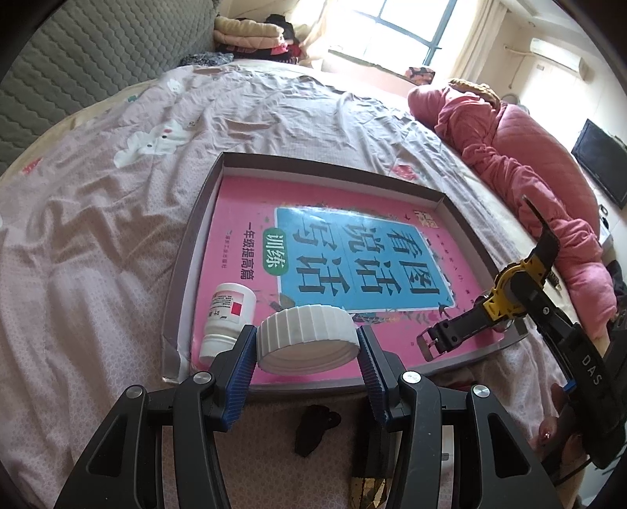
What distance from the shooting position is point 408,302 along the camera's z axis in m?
0.191

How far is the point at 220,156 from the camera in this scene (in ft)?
0.702

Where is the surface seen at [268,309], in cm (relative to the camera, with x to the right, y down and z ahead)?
(-2.7, 2.8, 15.9)

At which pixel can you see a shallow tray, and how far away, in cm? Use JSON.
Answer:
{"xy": [333, 176], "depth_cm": 26.4}

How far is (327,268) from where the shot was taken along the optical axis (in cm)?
19.3

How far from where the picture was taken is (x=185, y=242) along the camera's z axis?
143 millimetres

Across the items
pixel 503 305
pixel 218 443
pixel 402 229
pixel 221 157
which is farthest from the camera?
pixel 402 229

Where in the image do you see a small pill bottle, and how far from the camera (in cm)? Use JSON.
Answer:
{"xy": [227, 317], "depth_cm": 12.1}

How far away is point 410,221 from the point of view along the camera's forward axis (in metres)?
0.273

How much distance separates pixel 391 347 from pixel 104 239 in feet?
0.840

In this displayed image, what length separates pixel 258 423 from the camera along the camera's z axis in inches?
4.51

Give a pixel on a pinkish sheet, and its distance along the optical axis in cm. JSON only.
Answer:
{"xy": [117, 242], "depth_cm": 16.1}

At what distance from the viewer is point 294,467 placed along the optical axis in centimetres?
10.2

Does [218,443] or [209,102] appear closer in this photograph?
[218,443]

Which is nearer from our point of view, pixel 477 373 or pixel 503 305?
pixel 503 305

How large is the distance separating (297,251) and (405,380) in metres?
0.141

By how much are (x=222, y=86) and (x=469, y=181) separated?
71.3 centimetres

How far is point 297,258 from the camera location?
19.3 centimetres

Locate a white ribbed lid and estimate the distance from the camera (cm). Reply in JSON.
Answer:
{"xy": [307, 336], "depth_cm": 9.1}

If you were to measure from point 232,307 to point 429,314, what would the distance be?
0.521ft

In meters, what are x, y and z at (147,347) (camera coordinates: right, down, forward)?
(-0.102, 0.050, 0.122)
